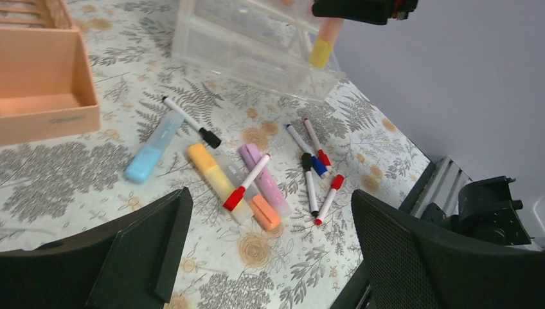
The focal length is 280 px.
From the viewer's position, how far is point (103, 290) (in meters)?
0.072

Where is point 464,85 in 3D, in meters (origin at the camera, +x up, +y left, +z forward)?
(0.158, -0.422, 0.605)

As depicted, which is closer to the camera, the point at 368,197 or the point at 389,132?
the point at 368,197

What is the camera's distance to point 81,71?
30.9 centimetres

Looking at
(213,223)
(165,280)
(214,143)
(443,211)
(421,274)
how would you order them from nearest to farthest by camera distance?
(421,274) < (165,280) < (213,223) < (214,143) < (443,211)

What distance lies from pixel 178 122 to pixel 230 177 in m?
0.104

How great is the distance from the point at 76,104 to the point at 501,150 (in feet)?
2.619

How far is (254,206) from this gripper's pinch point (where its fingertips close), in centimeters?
20.2

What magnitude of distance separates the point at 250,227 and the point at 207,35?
291 millimetres

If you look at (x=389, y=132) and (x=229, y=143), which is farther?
(x=389, y=132)

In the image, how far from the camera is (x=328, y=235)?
0.386 m

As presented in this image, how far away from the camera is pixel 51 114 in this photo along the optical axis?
0.894ft

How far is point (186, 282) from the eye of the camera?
10.85 inches

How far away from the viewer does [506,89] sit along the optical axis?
0.564 metres

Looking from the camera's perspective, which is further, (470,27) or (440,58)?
(440,58)

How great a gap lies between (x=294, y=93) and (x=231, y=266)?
0.335 meters

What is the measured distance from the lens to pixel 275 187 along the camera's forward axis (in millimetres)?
375

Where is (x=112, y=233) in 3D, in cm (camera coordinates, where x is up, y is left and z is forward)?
(-2.3, 4.9, 8.3)

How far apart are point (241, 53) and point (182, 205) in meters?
0.368

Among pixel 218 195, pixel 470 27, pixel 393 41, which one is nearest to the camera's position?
pixel 218 195

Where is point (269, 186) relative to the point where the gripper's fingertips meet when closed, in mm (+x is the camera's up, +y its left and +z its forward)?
(-20, 4, 223)

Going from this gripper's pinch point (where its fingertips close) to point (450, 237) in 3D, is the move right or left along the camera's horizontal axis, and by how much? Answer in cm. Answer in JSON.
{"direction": "right", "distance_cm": 5.5}

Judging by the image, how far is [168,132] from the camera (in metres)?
0.349

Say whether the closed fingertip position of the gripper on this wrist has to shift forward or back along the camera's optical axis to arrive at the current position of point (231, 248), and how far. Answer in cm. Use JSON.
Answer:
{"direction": "forward", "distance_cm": 16.6}

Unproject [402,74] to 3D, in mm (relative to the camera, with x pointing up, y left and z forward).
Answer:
(204, -315, 675)

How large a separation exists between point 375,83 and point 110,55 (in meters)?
0.600

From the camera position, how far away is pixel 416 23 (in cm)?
61.6
